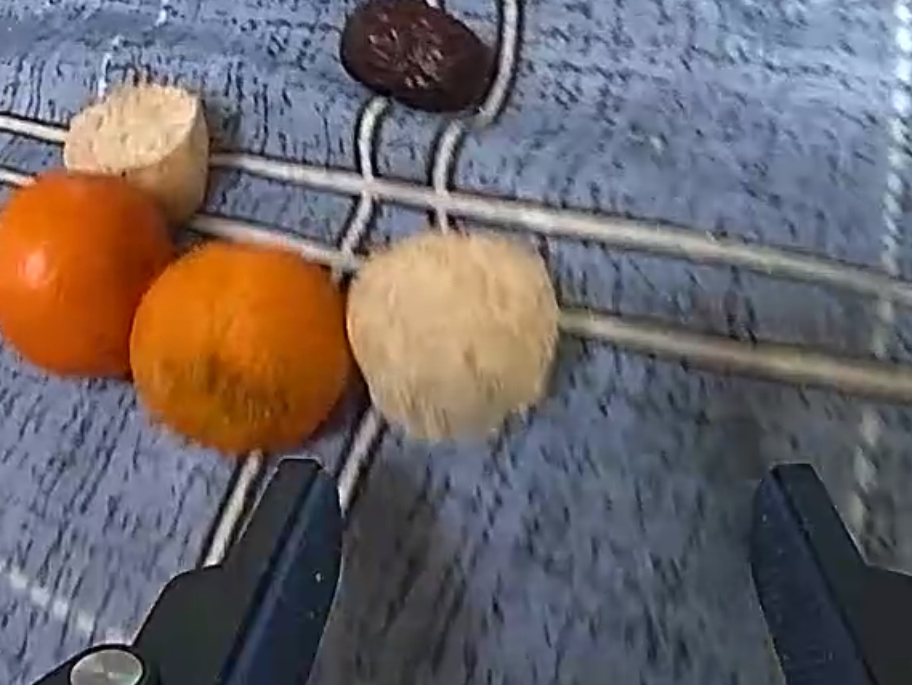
After turning this image a quarter turn counterclockwise, is the beige cylinder @ (x=140, y=140) above or below the dark date? Answer: Below
Reading this image like a line of Arabic text, which would you reach first, the dark date or the beige cylinder @ (x=140, y=140)? Answer: The dark date
Printing this photo line by line beginning at the top, would the dark date start printing earlier than the beige ball? Answer: Yes
Would the beige cylinder @ (x=140, y=140) have a bigger row number than the beige ball in an image array where row 0 is the top? Answer: No
